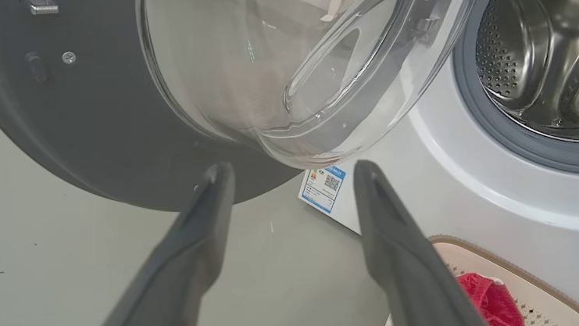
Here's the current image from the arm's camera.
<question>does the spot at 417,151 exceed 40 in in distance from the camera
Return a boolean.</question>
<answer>false</answer>
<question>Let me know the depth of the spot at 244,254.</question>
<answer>That's 66.7 cm.</answer>
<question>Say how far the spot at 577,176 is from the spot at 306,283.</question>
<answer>Approximately 43.7 cm.</answer>
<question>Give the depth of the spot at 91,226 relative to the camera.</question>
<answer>Approximately 63.3 cm.</answer>
